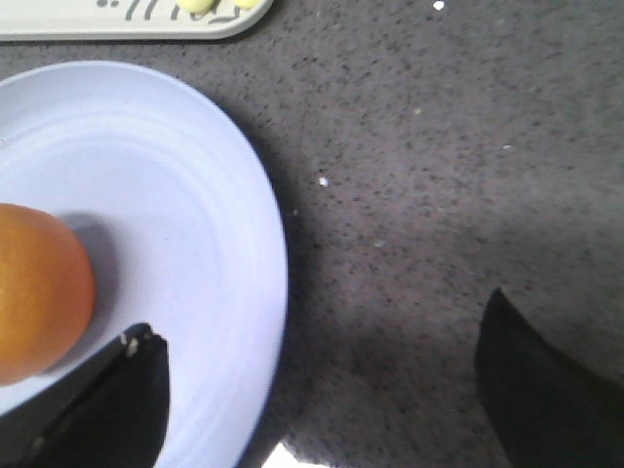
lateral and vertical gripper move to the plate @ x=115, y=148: left: 105 mm / up: 19 mm
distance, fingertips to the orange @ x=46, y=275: 128 mm
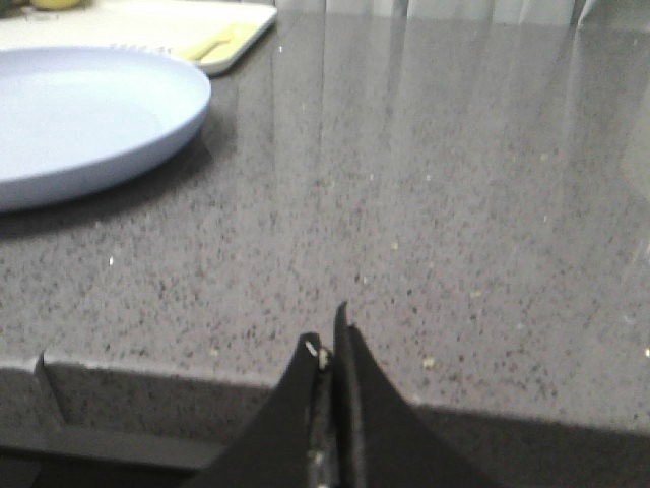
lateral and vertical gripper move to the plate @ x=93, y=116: left: 168 mm / up: 22 mm
